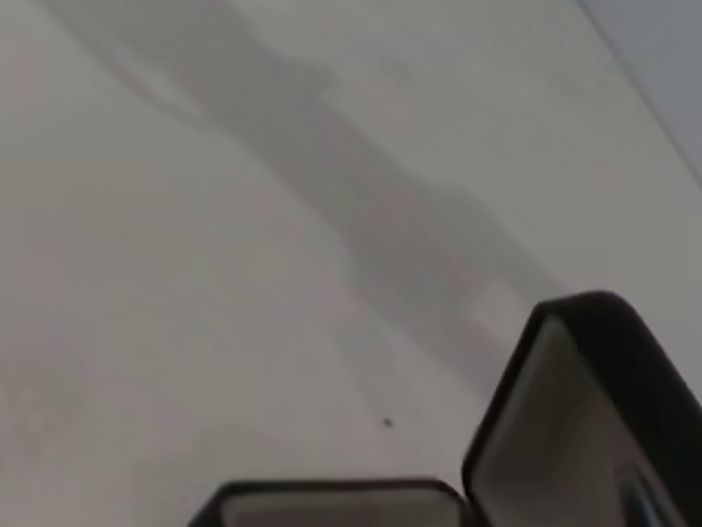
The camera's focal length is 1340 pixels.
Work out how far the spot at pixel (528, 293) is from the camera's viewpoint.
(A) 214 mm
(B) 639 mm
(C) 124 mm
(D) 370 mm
D
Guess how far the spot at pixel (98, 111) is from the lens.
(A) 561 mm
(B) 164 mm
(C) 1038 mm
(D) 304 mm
D
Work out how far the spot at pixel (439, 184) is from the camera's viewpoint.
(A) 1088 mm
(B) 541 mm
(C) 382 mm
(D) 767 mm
C
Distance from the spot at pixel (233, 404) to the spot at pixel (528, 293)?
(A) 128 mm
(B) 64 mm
A
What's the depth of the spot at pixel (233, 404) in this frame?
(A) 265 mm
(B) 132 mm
A
